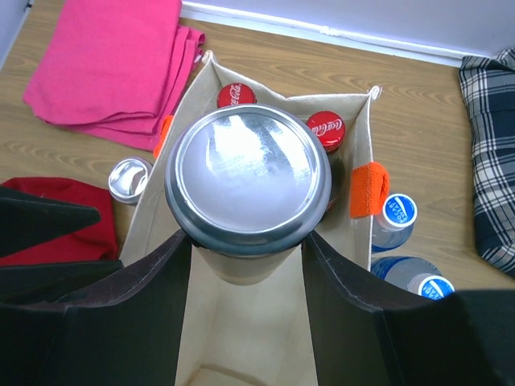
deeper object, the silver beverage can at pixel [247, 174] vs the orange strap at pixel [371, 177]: The orange strap
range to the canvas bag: 44.6 cm
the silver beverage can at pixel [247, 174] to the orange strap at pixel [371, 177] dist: 14.0 cm
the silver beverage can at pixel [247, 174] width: 5.7 cm
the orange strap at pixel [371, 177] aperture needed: 2.7 cm
